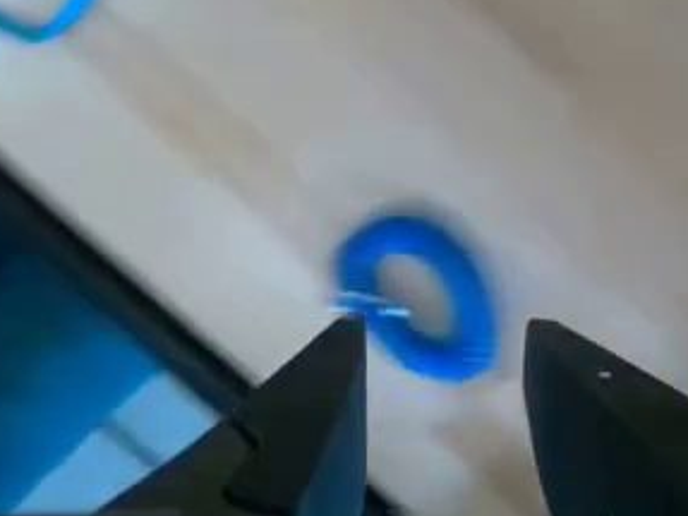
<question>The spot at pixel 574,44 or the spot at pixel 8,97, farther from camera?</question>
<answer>the spot at pixel 8,97</answer>
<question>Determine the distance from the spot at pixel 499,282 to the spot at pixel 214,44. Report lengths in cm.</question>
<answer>~10.7 centimetres</answer>
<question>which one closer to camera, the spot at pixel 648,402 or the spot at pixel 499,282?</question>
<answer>the spot at pixel 648,402</answer>
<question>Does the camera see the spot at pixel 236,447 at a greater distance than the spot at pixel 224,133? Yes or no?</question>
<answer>no</answer>
